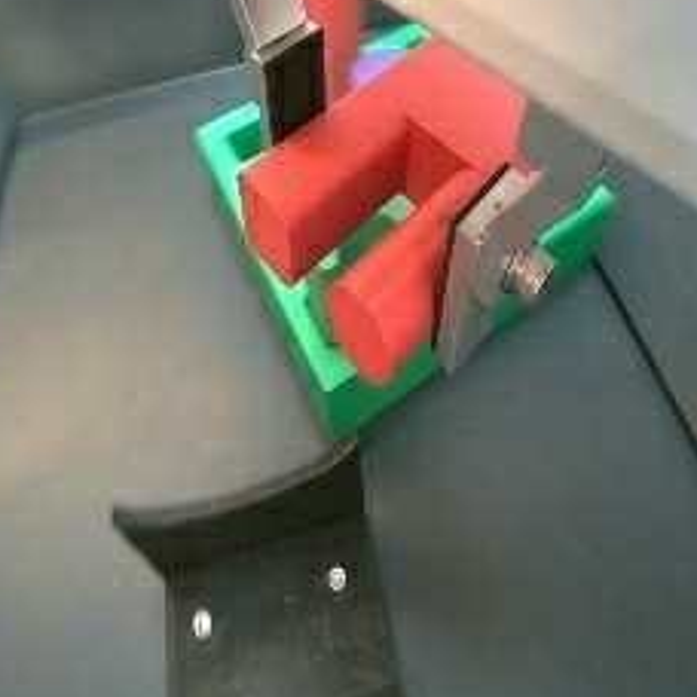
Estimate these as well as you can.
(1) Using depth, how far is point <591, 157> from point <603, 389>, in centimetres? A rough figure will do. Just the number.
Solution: 26
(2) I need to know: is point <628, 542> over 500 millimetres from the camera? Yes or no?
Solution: no
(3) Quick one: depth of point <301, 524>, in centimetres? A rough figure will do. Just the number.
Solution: 27
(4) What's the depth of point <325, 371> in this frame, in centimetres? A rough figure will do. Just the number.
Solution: 28
